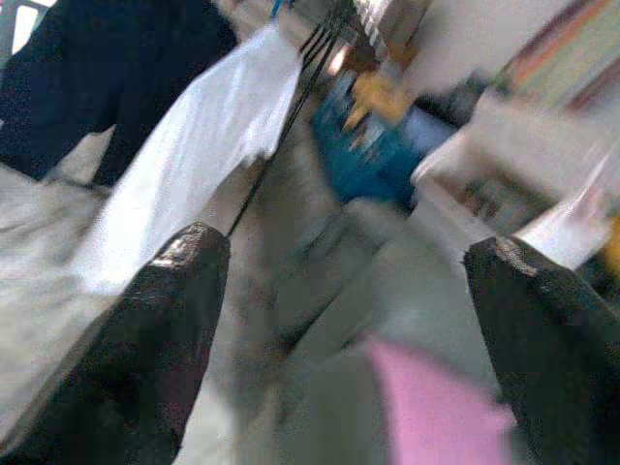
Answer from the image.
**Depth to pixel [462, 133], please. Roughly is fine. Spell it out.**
One hundred nine centimetres.

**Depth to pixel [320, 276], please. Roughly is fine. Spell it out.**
One hundred one centimetres.

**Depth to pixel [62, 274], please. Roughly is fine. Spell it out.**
Ninety-five centimetres.

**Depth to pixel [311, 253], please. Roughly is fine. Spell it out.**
One hundred seven centimetres.

